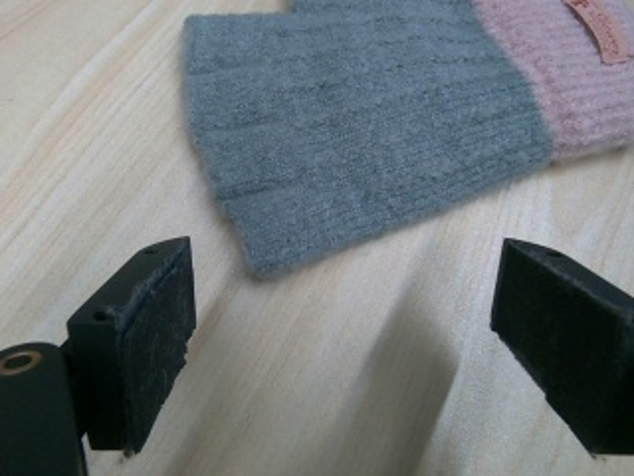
In terms of depth, which comes first from the camera: pixel (282,431) or pixel (545,298)? pixel (545,298)
Say the depth of pixel (203,169). 129 millimeters
Find the distance between pixel (321,288) and the camera. 119 millimeters
Find the depth of pixel (80,20). 146 millimeters
does pixel (533,213) sit further than 300 millimeters away from the lens no
Estimate the distance from the camera to pixel (66,260). 114 millimeters
